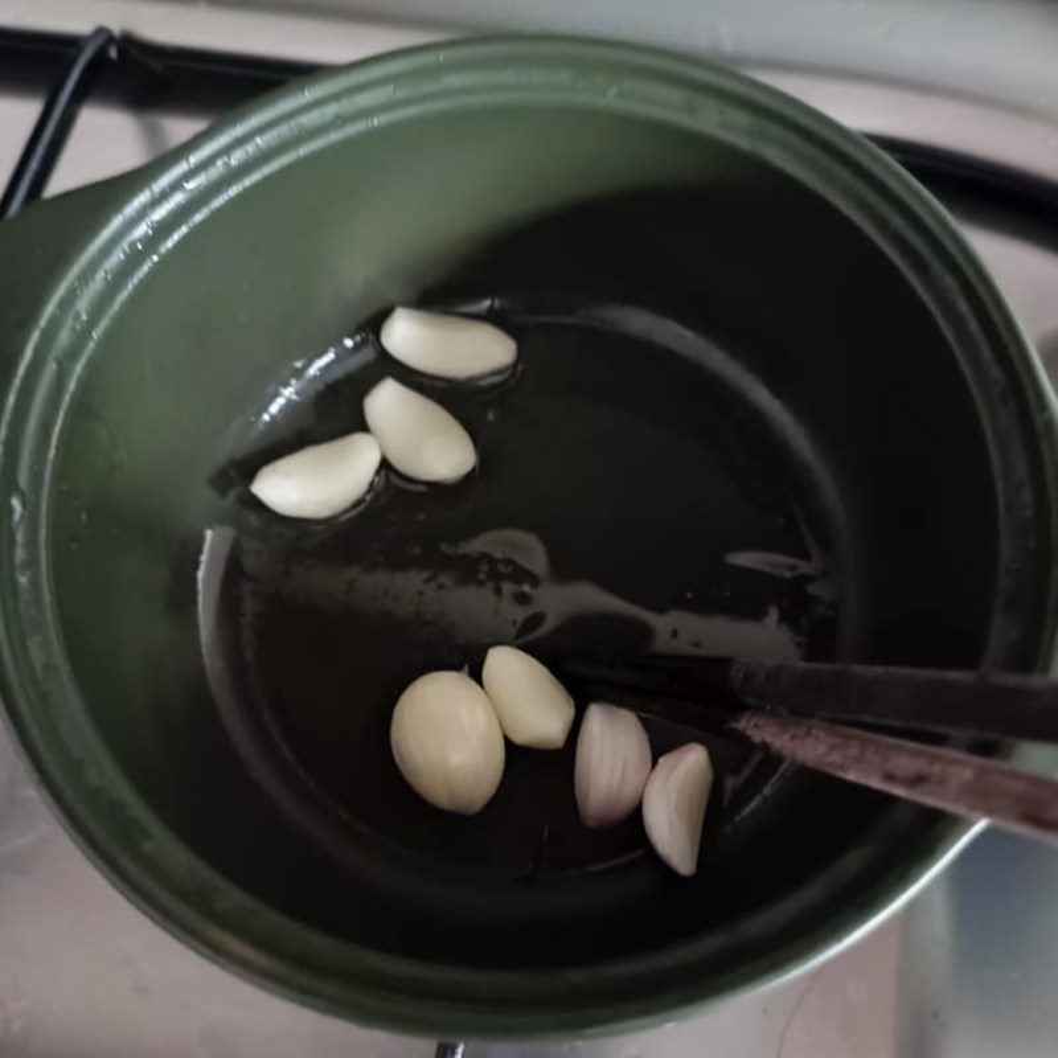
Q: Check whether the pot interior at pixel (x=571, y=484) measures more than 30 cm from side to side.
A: No.
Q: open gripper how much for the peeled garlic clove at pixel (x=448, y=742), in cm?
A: 1.9 cm.
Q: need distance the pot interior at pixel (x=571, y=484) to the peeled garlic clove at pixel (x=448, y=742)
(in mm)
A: 60 mm.
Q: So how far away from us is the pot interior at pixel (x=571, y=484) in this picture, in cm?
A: 36.0 cm.
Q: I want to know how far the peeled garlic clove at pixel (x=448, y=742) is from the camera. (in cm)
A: 32.7 cm.
